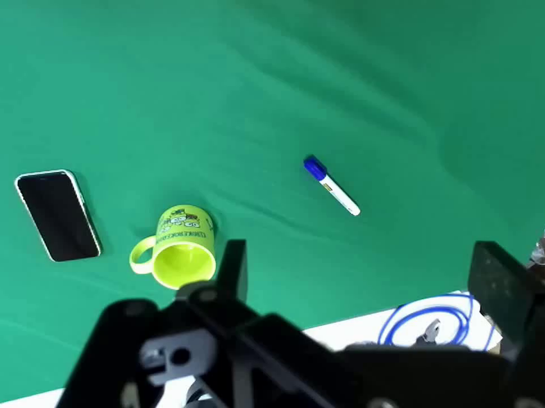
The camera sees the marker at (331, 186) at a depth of 637 mm.
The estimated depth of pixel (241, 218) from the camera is 660 mm.
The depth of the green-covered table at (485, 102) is 619 mm.
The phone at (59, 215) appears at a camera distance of 603 mm.
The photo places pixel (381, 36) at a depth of 542 mm.
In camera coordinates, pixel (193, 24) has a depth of 501 mm.
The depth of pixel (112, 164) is 579 mm.
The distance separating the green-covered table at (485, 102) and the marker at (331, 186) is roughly 263 mm.
